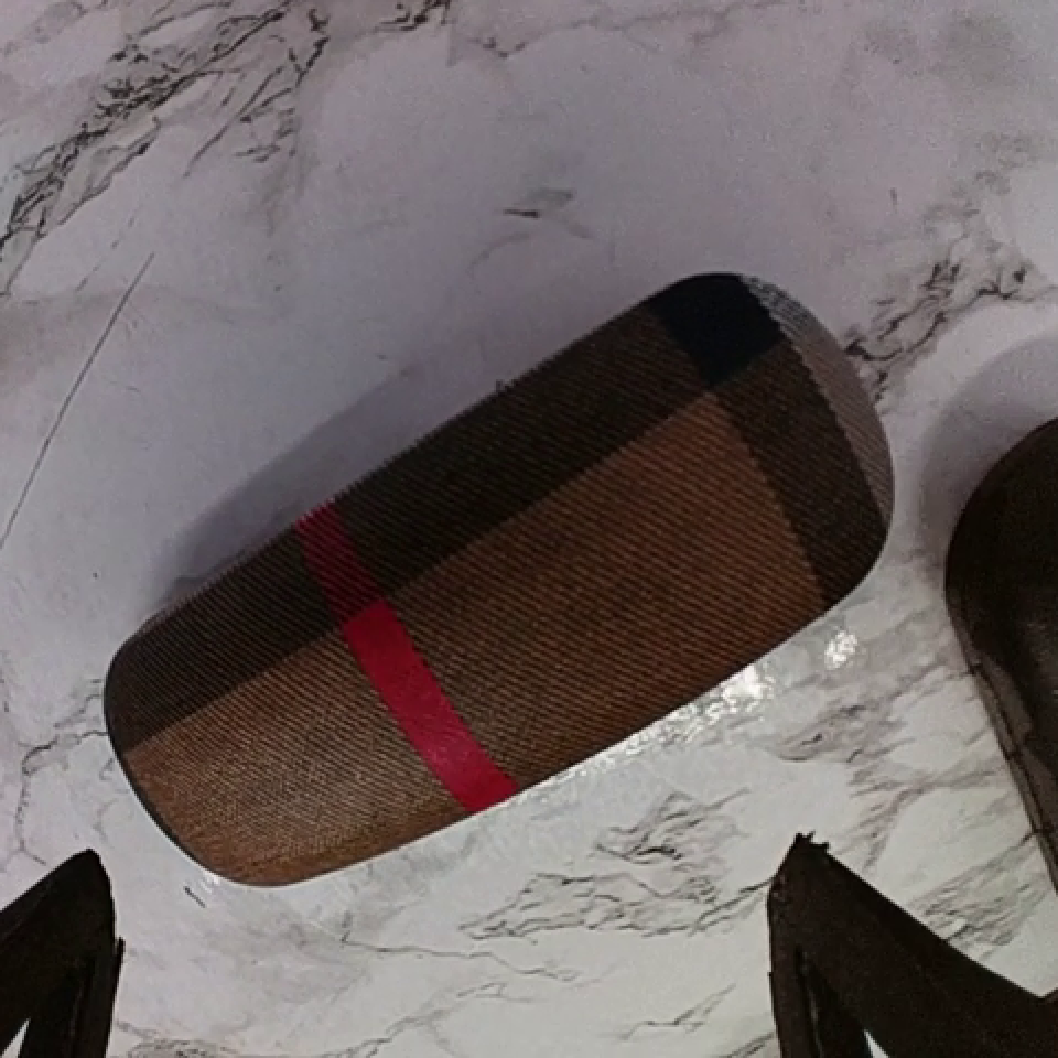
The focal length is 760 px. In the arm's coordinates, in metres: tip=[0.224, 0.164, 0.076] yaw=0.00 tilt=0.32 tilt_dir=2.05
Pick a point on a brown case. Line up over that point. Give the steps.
Brown case: pixel (618, 530)
Going straight down, the gripper lands at: (468, 804)
Offset right in the image ≈ 0.023 m
Offset up in the image ≈ 0.047 m
Image right, in the arm's axes = (cos(yaw), sin(yaw)) = (cos(0.00), sin(0.00)) = (1.000, 0.000)
Image up, in the arm's axes = (-sin(yaw), cos(yaw)) = (0.000, 1.000)
Move = offset right × image right + offset up × image up = 0.023 × (1.000, 0.000) + 0.047 × (0.000, 1.000) = (0.023, 0.047) m
Target = tip + move = (0.224, 0.164) + (0.023, 0.047) = (0.247, 0.211) m
Length of the move = √(0.023² + 0.047²) = 0.052 m
Lined up already (within 0.02 m)? 0.052 ≥ 0.02, so no
